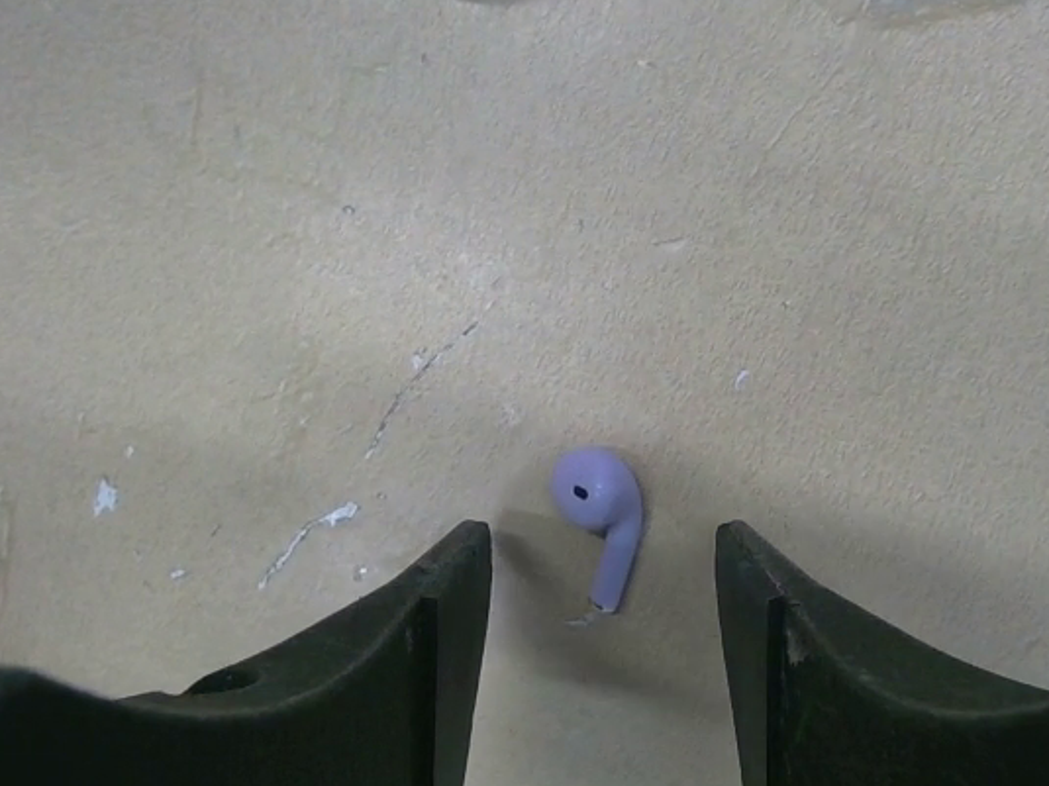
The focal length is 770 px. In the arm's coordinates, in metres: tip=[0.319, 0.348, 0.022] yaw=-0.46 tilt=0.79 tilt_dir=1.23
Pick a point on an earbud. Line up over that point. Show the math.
Earbud: pixel (593, 485)
Where the gripper would land: (605, 535)
Error right in the image ~ -0.002 m
Error up in the image ~ 0.010 m
Image right, in the arm's axes = (cos(yaw), sin(yaw)) = (cos(-0.46), sin(-0.46)) = (0.896, -0.444)
Image up, in the arm's axes = (-sin(yaw), cos(yaw)) = (0.444, 0.896)
Move = error right * image right + error up * image up = -0.002 * (0.896, -0.444) + 0.010 * (0.444, 0.896) = (0.003, 0.010) m
Goal = tip + move = (0.319, 0.348) + (0.003, 0.010) = (0.322, 0.358) m
Distance to move = sqrt(0.003**2 + 0.010**2) = 0.010 m
Lined up before moving (within 0.02 m)? 0.010 < 0.02, so yes
